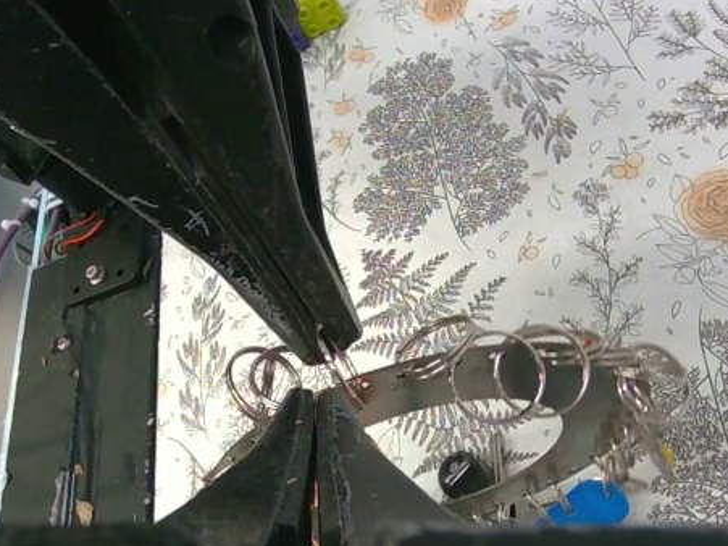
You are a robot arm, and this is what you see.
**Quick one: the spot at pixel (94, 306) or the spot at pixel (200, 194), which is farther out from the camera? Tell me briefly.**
the spot at pixel (94, 306)

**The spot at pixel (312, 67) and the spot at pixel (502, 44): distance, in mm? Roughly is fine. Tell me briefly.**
About 141 millimetres.

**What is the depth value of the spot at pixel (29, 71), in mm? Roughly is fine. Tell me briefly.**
Approximately 107 millimetres.

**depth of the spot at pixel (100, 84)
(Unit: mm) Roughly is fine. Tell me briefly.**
113 millimetres from the camera.

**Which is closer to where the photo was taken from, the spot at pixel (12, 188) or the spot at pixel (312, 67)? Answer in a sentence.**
The spot at pixel (312, 67) is closest.

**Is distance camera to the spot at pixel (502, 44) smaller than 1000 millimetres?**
yes

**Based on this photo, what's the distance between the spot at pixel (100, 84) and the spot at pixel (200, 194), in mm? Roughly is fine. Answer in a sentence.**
I get 28 millimetres.

